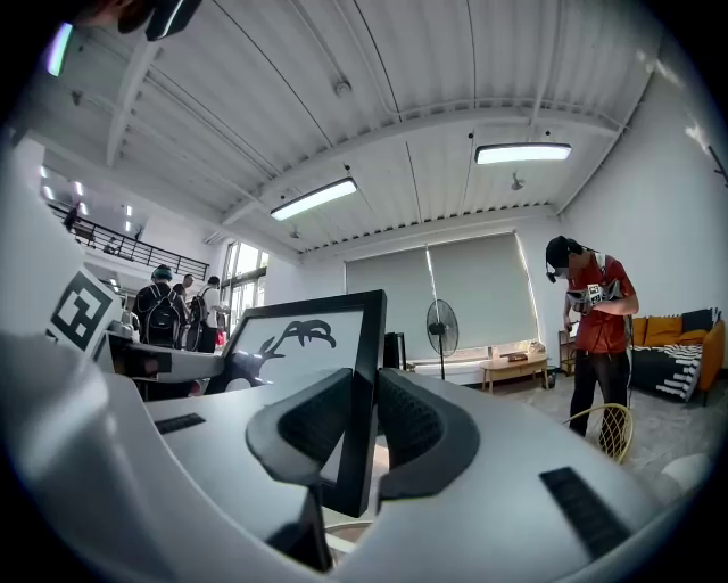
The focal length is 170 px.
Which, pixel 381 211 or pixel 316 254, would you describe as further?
pixel 316 254

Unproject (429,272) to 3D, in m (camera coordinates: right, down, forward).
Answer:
(1.137, -0.219, 2.996)

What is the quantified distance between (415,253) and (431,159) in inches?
68.48

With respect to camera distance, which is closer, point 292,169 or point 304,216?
point 292,169

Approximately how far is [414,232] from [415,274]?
0.763 m

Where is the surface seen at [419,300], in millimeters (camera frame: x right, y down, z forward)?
(937, 270, 2971)

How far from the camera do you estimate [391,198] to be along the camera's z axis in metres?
2.327

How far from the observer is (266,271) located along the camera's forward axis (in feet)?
14.320

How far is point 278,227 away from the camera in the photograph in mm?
2816

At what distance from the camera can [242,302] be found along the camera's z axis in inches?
195.00

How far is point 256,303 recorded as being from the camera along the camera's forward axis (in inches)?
183.51

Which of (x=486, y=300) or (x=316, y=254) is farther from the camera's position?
(x=316, y=254)

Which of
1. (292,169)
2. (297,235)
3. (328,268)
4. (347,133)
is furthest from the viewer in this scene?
(328,268)

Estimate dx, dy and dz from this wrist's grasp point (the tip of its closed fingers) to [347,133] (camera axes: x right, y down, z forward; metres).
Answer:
(-0.176, -1.516, 1.241)

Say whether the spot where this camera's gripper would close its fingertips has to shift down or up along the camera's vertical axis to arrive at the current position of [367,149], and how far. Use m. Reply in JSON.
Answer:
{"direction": "up", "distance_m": 1.318}

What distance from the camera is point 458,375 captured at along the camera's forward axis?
2.282 metres

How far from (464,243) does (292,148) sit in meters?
2.984

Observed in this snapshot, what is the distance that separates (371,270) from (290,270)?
207.3 centimetres

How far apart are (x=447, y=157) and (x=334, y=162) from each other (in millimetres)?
1265

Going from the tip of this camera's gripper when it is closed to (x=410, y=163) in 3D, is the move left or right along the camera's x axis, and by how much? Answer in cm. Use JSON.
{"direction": "right", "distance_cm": 51.1}

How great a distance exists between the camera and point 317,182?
194.2 cm

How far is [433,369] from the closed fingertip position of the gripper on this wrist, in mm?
2904

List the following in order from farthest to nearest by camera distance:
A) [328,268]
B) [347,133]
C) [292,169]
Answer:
[328,268] > [292,169] > [347,133]

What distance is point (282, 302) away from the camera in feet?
12.869

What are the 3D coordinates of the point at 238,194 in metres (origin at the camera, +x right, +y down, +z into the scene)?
(-1.770, -1.253, 1.892)

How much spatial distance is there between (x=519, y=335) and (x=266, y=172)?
4.280 m

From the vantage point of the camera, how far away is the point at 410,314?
117.34 inches
